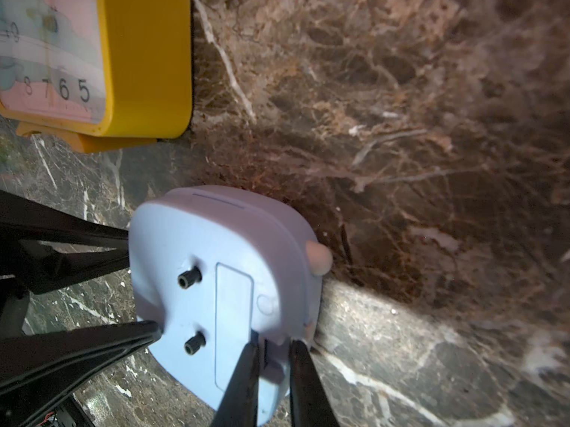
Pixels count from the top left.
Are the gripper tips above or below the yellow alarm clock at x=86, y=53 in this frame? Below.
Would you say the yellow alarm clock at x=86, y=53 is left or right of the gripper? left
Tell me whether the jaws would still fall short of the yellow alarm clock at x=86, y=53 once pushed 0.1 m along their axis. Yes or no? No.
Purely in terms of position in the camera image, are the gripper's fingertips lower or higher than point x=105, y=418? Higher.
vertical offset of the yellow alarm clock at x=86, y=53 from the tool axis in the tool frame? Up by 0.096 m.
